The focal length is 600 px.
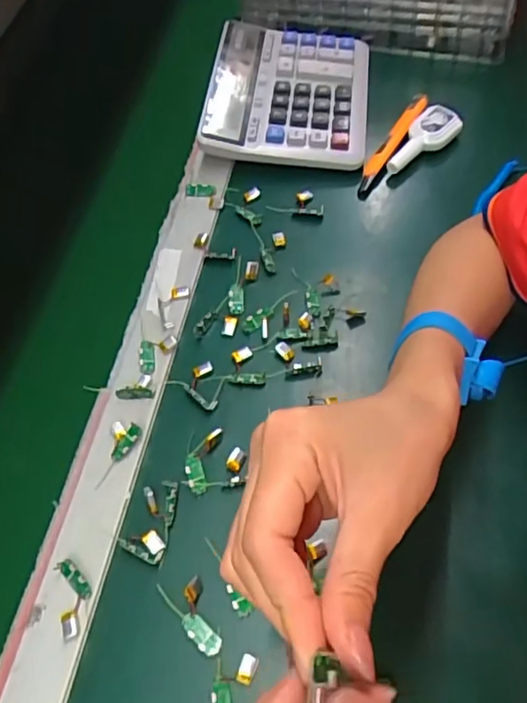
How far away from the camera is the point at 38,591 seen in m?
0.408

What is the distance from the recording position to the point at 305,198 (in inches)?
21.27

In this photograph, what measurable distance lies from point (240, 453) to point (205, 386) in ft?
0.199

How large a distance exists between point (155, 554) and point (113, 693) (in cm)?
7.8

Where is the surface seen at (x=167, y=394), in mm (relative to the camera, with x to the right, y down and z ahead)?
(-71, 32, 462)

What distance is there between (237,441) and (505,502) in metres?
0.187

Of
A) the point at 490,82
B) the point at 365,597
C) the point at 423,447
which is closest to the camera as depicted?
the point at 365,597

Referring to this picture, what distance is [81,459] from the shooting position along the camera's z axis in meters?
0.454

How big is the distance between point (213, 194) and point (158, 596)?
0.341 meters

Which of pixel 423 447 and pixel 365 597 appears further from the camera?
pixel 423 447

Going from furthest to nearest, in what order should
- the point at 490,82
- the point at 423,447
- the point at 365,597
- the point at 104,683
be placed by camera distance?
the point at 490,82, the point at 104,683, the point at 423,447, the point at 365,597

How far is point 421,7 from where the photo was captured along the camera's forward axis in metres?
0.590

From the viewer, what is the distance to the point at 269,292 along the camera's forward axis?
1.673 feet

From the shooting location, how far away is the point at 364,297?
0.489 meters

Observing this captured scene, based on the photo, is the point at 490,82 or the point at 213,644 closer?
the point at 213,644

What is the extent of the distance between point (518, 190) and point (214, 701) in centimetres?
36.0

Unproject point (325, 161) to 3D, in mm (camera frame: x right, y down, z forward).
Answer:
(57, -175, 543)

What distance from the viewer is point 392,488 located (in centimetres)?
22.9

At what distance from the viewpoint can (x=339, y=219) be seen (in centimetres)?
52.8

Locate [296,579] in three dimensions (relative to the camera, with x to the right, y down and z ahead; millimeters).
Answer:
(11, 77, 208)

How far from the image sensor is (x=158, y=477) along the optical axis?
0.430 m

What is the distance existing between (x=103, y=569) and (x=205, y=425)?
0.113m

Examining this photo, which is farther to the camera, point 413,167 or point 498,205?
point 413,167
